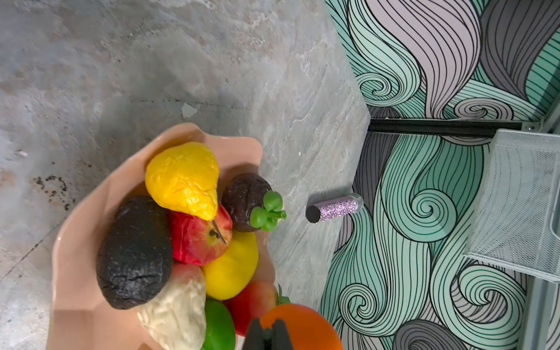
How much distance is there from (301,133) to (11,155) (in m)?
0.386

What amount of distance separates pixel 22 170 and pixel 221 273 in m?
0.184

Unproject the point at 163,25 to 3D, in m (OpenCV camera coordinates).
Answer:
(-0.112, -0.133, 0.239)

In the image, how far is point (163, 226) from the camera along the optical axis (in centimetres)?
19.6

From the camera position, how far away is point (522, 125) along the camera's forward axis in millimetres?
639

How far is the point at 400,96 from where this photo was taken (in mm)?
703

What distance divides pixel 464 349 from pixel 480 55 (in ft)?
1.911

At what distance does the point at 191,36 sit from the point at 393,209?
66.8 cm

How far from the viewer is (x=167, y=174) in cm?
17.8

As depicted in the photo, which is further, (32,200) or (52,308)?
(32,200)

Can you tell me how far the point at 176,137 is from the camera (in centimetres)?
19.2

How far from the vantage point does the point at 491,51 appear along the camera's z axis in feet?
1.687

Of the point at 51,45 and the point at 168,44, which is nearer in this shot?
the point at 51,45

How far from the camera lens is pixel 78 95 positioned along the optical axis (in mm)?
190

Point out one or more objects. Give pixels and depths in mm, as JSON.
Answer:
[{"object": "bowl", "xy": [85, 324], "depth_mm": 179}]

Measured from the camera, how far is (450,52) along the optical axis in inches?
21.17

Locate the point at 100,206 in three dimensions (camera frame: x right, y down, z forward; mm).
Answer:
(-128, 21, 169)
